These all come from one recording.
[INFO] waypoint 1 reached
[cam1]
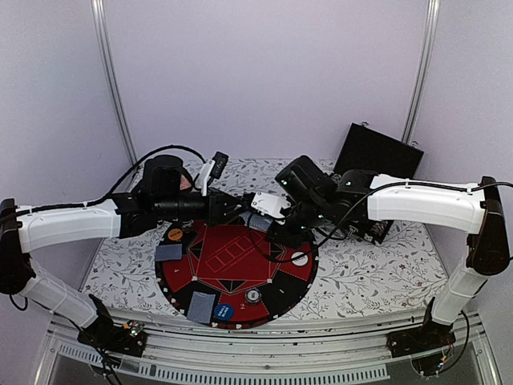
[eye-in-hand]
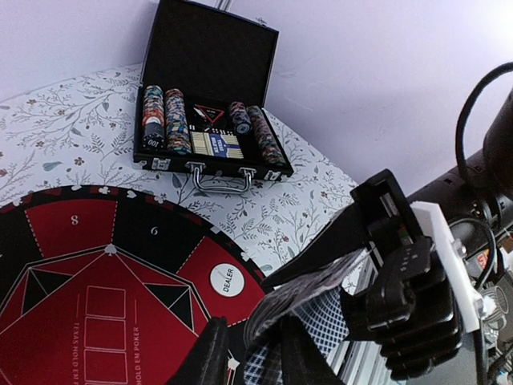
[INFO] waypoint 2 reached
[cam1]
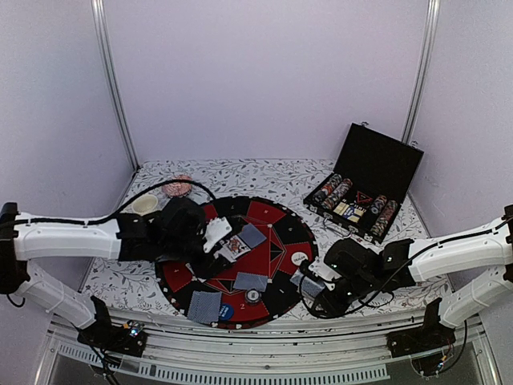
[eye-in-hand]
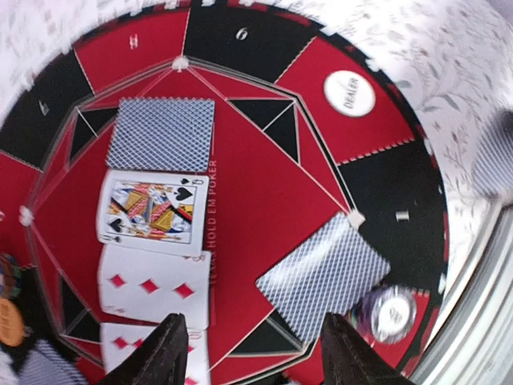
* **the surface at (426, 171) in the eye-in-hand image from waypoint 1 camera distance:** 0.614 m
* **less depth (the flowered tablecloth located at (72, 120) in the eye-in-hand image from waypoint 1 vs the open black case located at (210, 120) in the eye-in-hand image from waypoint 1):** the flowered tablecloth
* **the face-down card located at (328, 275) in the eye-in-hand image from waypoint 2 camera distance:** 0.191 m
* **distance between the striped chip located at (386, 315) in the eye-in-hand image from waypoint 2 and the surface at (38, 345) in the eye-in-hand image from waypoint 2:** 0.284 m
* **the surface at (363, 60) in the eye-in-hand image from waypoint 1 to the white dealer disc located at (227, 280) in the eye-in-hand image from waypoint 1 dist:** 0.577 m
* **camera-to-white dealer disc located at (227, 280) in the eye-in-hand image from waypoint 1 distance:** 0.346 m
